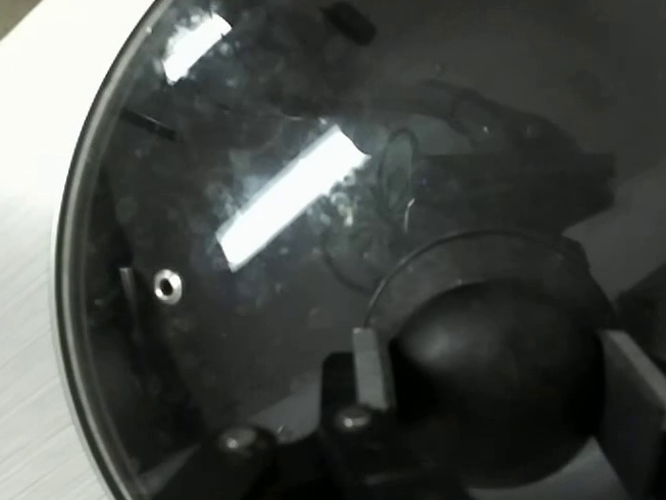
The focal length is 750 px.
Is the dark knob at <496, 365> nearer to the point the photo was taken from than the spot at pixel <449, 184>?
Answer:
Yes.
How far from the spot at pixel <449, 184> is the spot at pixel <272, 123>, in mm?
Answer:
Best guess: 55mm.
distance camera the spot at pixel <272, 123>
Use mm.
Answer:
Maybe 225mm.
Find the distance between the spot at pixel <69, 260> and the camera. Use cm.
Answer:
23.5cm, roughly.
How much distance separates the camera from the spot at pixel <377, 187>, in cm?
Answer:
Its depth is about 22.0cm.
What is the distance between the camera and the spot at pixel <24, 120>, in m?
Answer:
That's 0.339m.
